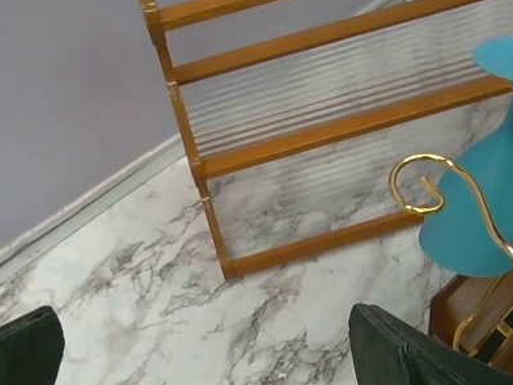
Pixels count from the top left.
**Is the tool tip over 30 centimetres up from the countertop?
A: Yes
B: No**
A

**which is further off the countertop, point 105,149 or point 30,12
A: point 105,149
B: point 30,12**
B

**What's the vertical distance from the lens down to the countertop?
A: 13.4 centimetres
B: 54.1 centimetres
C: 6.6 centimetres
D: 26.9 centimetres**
B

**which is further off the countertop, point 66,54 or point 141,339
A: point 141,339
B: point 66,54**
B

